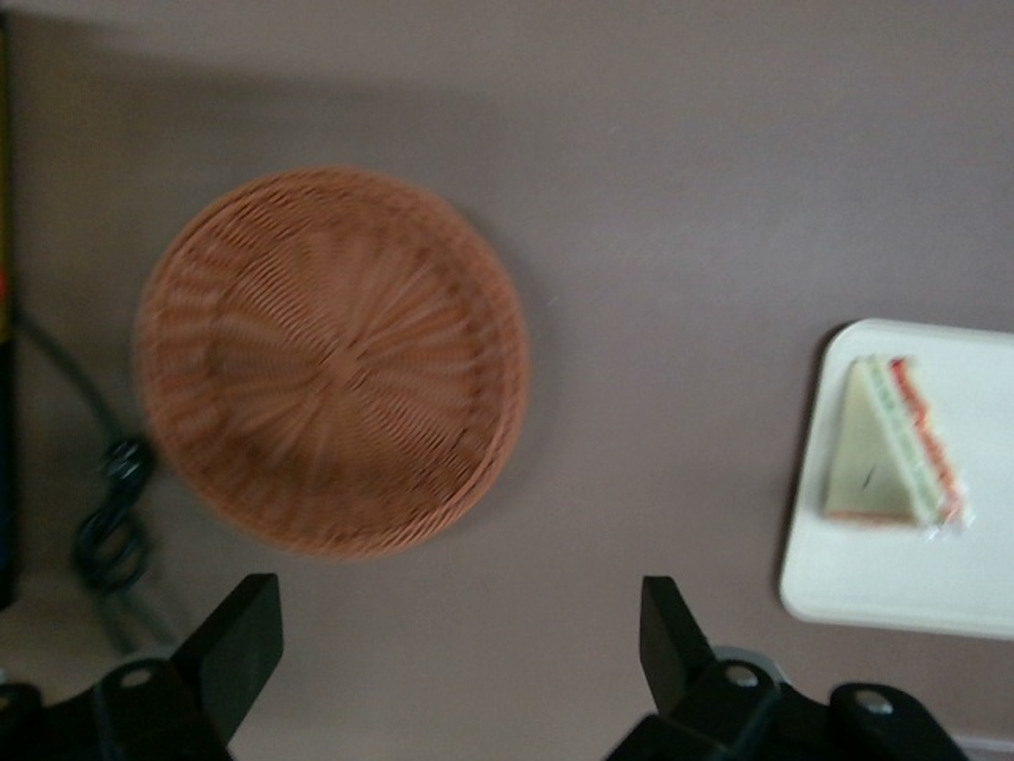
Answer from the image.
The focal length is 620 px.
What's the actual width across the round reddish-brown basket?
29.2 centimetres

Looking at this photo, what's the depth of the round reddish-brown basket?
49.6 centimetres

